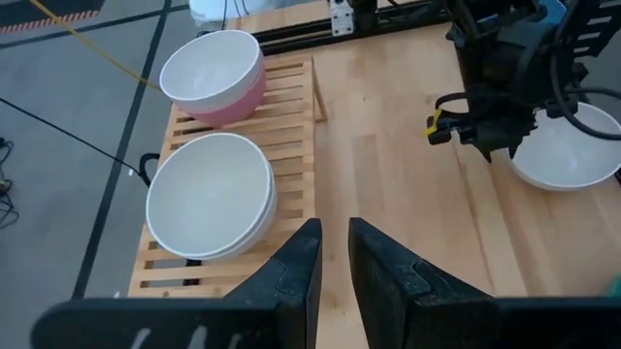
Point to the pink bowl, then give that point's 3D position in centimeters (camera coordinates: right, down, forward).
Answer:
(233, 105), at (-10.8, -9.8, 42.6)

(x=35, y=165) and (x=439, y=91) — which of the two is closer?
(x=439, y=91)

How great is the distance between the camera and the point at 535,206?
20.08 inches

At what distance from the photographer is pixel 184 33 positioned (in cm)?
237.3

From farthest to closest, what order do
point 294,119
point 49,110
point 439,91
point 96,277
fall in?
point 49,110 → point 96,277 → point 439,91 → point 294,119

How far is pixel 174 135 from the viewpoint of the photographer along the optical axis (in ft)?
1.72

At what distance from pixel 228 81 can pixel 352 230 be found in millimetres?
452

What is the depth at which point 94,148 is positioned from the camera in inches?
78.96

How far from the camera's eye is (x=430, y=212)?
0.54 metres

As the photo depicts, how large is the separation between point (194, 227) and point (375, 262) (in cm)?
33.8

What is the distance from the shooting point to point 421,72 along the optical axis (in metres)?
0.68

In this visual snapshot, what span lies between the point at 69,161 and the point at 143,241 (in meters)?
2.07

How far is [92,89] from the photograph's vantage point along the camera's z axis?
2292mm

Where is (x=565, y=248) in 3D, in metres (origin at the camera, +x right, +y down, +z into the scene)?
(0.384, 0.108, 0.474)

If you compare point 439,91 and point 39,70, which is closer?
point 439,91

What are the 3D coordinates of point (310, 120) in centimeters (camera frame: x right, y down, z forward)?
(-0.3, -8.6, 47.4)

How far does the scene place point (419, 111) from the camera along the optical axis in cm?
63.9

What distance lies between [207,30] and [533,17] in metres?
1.36
